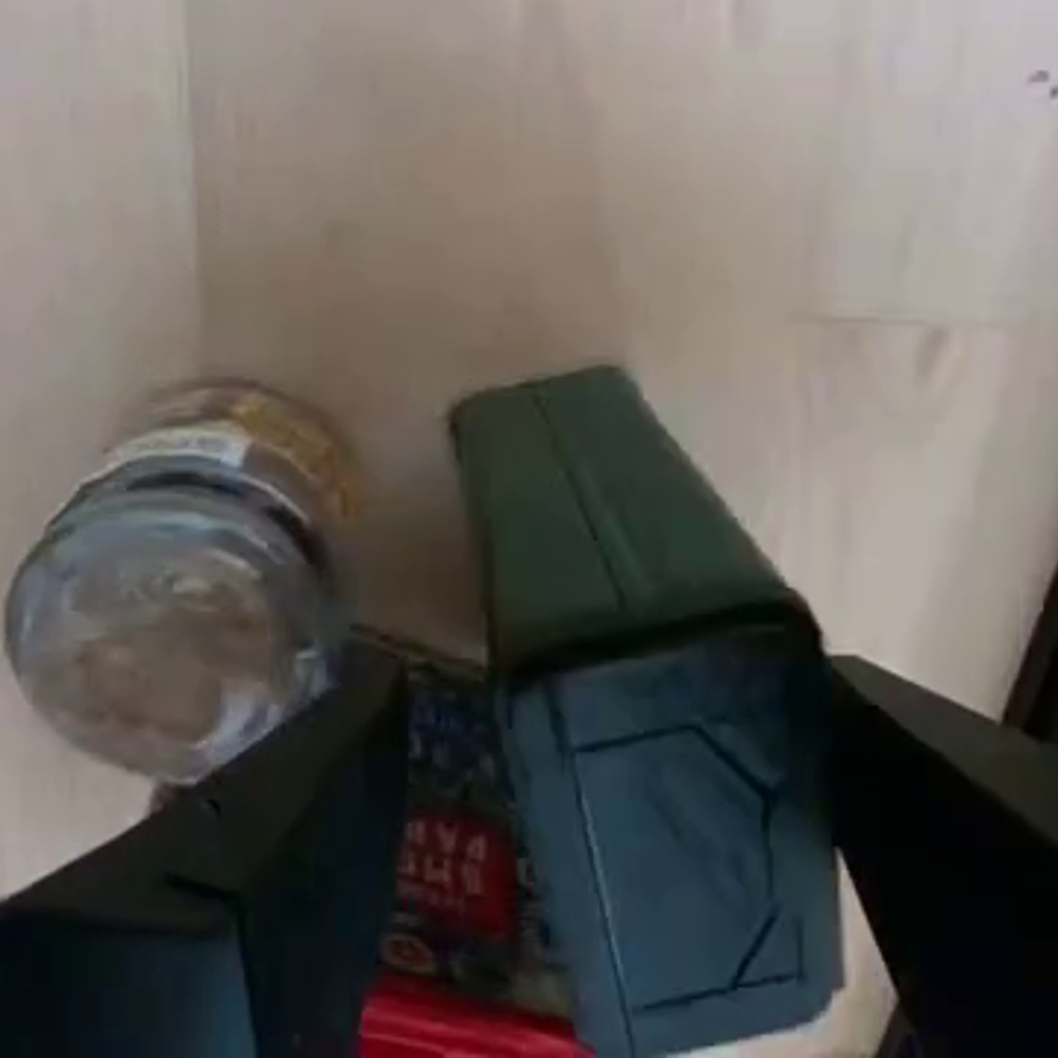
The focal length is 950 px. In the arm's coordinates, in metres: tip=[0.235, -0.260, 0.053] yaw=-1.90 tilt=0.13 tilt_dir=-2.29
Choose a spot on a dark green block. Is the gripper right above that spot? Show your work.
Dark green block: pixel (656, 645)
Where the gripper would land: (601, 693)
Error right in the picture ≈ -0.001 m
Error up in the picture ≈ 0.020 m
Picture right, in the arm's axes = (cos(yaw), sin(yaw)) = (cos(-1.90), sin(-1.90)) = (-0.323, -0.946)
Picture up, in the arm's axes = (-sin(yaw), cos(yaw)) = (0.946, -0.323)
Move = error right × picture right + error up × picture up = -0.001 × (-0.323, -0.946) + 0.020 × (0.946, -0.323) = (0.019, -0.006) m
Target = tip + move = (0.235, -0.260) + (0.019, -0.006) = (0.254, -0.266) m
Length of the move = √(0.019² + (-0.006)²) = 0.01992 m
Lined up (within 0.02 m)? 0.01992 < 0.02, so yes
